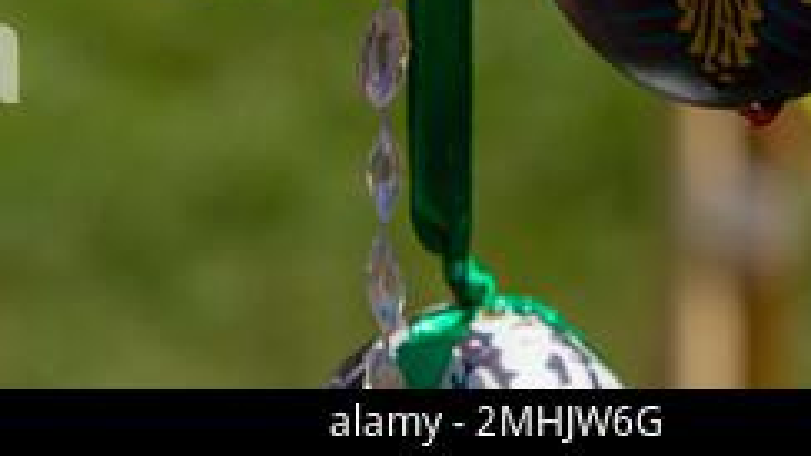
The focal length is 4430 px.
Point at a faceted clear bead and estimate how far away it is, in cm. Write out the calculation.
Location: (383, 58)
Opposite edges: (377, 108), (390, 8)
Size in pixels = sqrt((390 - 377)^2 + (108 - 8)^2) = 101 px
Physical size ≈ 1.0 cm
Depth = focal length * physical size / size in pixels = 4430 * 1.0 / 101 = 43.9 cm
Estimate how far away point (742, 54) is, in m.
0.462
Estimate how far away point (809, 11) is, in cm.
46.1
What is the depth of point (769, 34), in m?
0.461
